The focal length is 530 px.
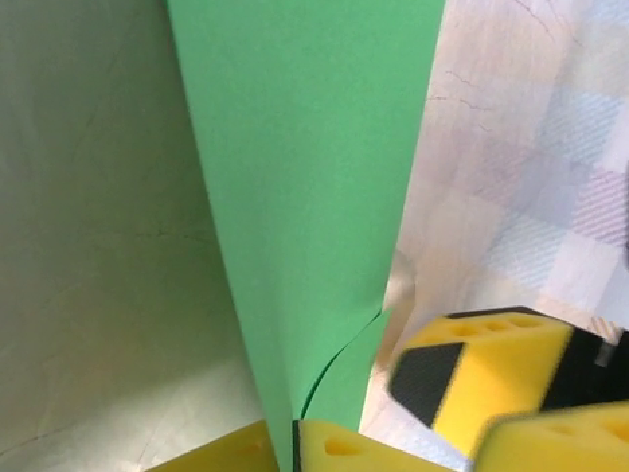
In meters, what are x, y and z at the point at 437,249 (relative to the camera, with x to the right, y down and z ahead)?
(0.040, 0.004, 0.176)

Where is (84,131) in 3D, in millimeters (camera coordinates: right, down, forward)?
(-30, -14, 67)

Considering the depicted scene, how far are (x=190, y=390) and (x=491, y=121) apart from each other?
0.414ft

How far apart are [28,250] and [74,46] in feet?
0.087

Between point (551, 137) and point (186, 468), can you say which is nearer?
point (186, 468)

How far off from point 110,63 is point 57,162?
0.014m

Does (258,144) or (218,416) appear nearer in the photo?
(258,144)

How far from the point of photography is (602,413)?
0.119 meters

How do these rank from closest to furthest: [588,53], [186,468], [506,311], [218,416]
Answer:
[186,468], [218,416], [506,311], [588,53]

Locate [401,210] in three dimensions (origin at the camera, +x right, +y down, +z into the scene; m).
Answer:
(0.023, -0.007, 0.144)

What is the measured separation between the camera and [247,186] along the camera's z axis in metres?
0.093

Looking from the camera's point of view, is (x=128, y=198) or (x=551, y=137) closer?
(x=128, y=198)

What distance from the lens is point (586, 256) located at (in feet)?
1.394

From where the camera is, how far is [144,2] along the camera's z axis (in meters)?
0.067

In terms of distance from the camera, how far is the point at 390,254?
0.486ft

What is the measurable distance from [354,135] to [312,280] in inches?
1.29

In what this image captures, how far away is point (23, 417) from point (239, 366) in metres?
0.047

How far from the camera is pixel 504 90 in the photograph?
17.1cm

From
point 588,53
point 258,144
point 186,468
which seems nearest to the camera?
point 186,468

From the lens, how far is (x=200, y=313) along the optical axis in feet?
0.318

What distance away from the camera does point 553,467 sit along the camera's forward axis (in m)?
0.106

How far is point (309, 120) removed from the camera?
10.0cm

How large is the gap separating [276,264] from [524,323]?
0.115m
